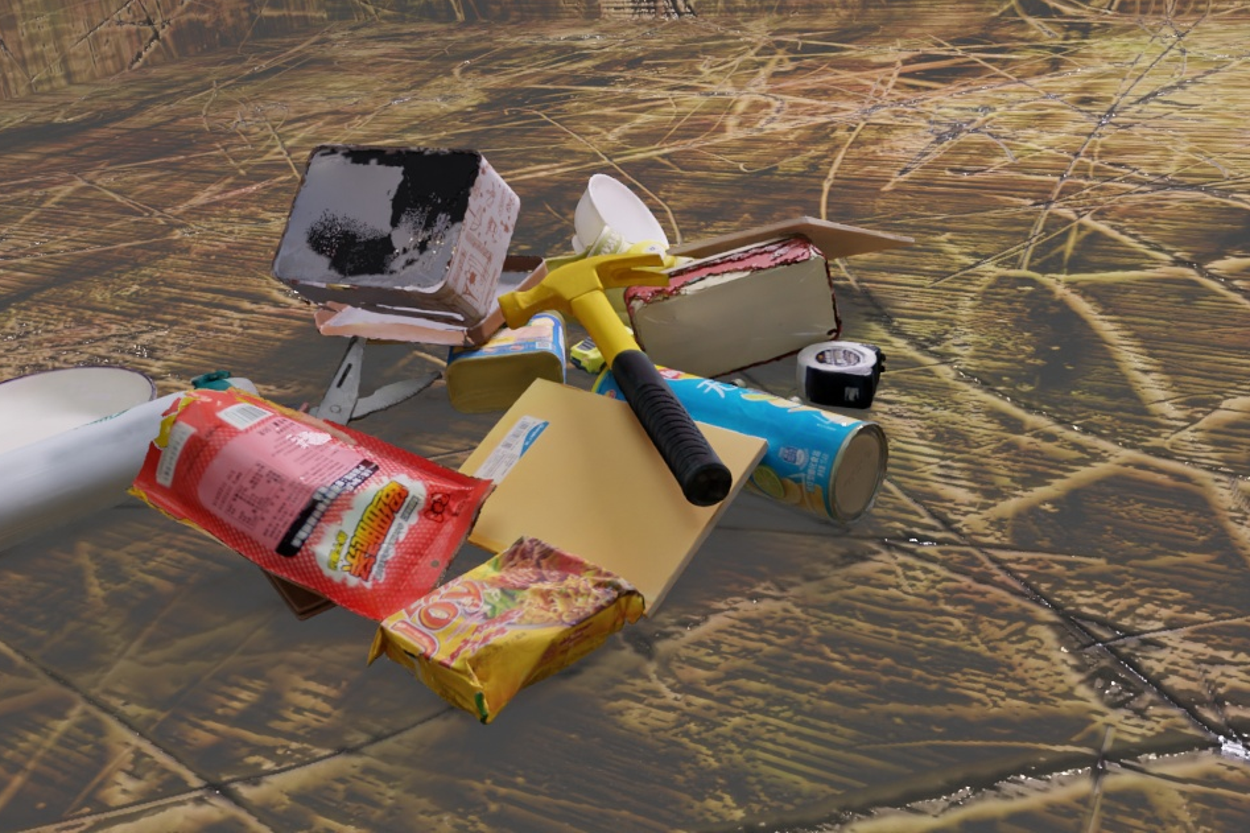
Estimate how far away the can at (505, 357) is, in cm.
101.8
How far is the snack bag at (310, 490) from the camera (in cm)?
77.4
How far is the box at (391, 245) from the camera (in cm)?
104.1
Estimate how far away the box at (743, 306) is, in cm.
100.0
